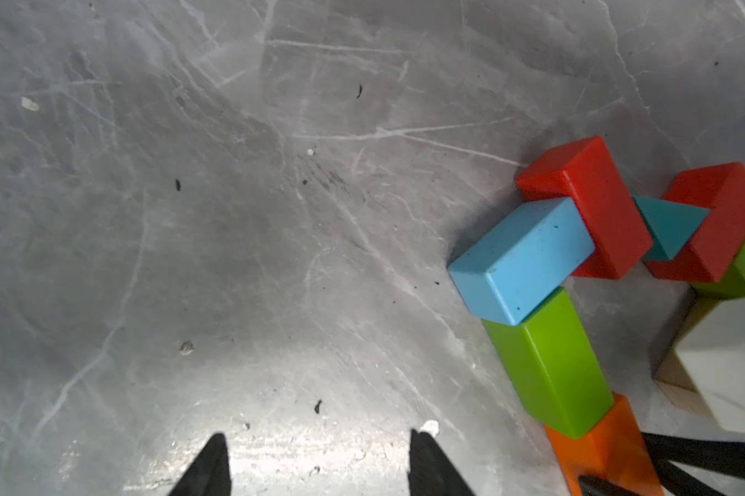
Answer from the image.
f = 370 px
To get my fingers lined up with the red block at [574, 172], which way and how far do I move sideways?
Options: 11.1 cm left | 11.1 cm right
11.1 cm right
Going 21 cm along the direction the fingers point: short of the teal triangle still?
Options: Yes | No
No
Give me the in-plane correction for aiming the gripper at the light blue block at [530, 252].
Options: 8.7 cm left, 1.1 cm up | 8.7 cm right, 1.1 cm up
8.7 cm right, 1.1 cm up
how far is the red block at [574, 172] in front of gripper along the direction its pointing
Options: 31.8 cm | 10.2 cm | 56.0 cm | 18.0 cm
10.2 cm
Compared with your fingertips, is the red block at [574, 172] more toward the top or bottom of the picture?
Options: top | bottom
top
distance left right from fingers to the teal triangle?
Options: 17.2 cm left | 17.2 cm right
17.2 cm right
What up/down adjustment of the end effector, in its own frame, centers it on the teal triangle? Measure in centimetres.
1.3 cm up
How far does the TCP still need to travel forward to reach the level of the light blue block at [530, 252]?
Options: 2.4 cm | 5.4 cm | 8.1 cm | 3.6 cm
8.1 cm
